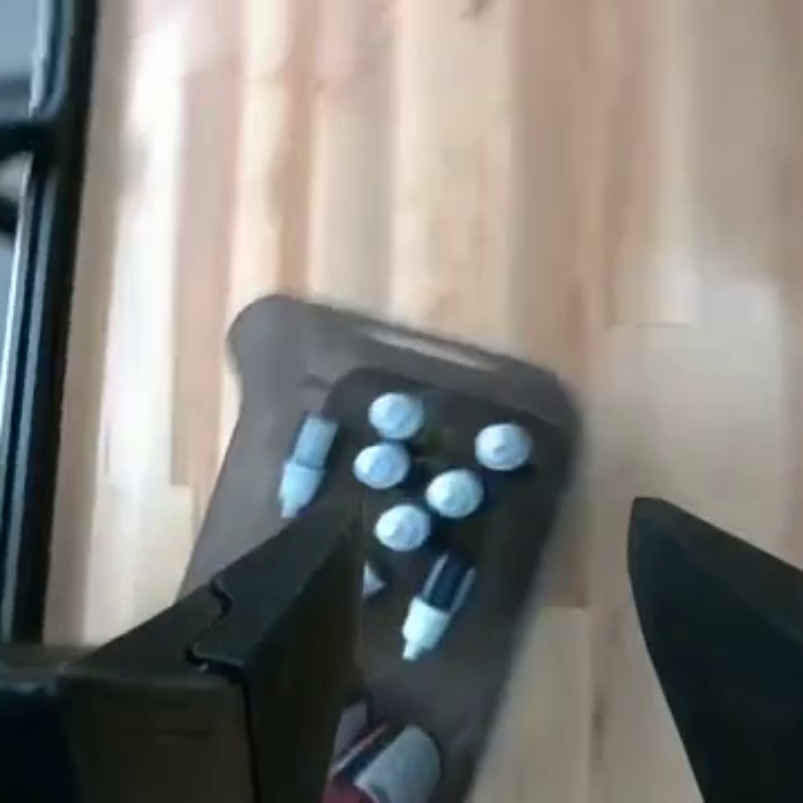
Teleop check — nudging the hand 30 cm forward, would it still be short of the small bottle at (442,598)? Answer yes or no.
No.

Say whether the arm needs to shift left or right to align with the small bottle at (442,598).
Left.

